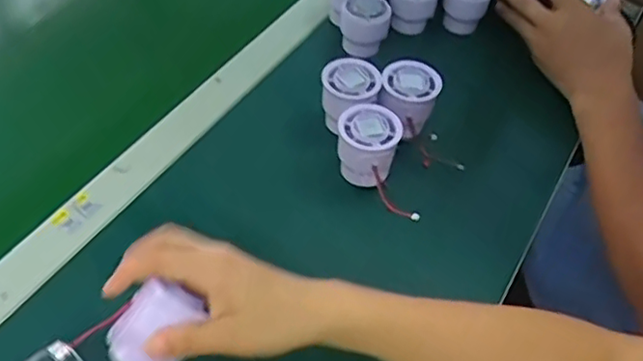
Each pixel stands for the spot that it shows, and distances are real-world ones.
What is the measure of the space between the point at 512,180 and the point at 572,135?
0.07 meters

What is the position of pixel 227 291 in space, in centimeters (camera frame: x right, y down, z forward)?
(-5.7, 6.7, 37.9)

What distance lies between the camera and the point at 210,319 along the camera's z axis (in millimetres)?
377

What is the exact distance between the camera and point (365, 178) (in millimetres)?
542

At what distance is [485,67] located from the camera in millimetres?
694

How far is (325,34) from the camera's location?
2.298 ft

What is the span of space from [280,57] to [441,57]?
190mm

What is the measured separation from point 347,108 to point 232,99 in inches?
5.24

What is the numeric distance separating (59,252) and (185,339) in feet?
0.60

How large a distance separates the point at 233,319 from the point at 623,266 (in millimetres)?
346

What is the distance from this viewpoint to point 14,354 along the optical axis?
0.46 meters

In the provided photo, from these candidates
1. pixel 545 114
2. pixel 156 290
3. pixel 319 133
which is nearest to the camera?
pixel 156 290

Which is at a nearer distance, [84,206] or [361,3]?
[84,206]

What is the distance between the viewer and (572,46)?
0.61 metres

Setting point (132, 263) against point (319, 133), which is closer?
point (132, 263)

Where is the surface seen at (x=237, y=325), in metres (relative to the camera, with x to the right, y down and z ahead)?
(-0.050, 0.087, 0.379)

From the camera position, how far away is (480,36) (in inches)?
28.21

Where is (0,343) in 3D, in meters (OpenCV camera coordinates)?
(-0.233, 0.118, 0.458)

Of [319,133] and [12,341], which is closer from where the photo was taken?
[12,341]

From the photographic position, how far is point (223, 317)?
1.239ft

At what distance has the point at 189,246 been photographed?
0.39 m

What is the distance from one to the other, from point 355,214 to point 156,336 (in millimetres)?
267

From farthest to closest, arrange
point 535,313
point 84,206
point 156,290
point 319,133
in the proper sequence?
1. point 319,133
2. point 84,206
3. point 535,313
4. point 156,290
